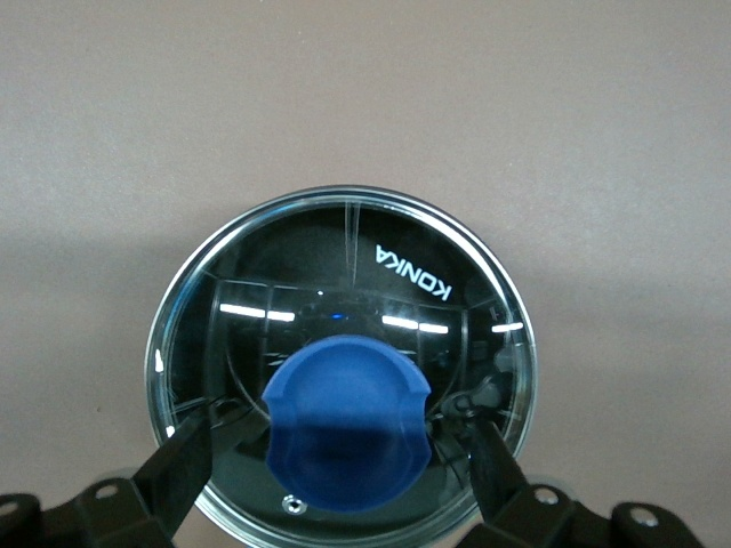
The lid knob seen at (x=347, y=424) is approximately 5.1 cm in width.
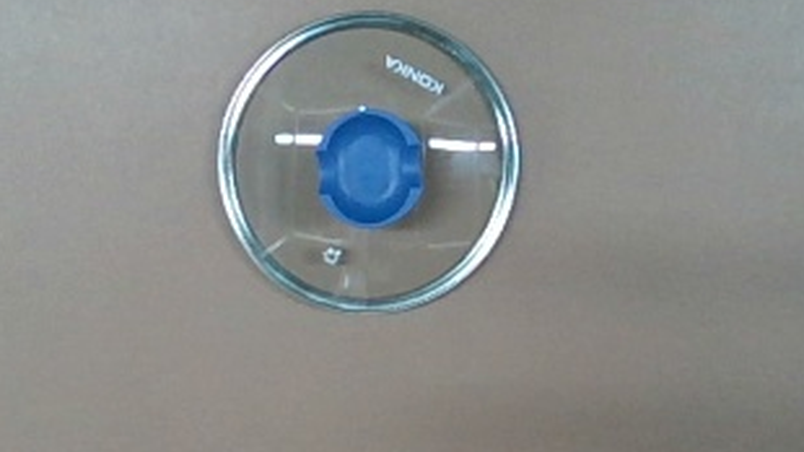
The lid seen at (x=372, y=164) is approximately 17.3 cm in width.
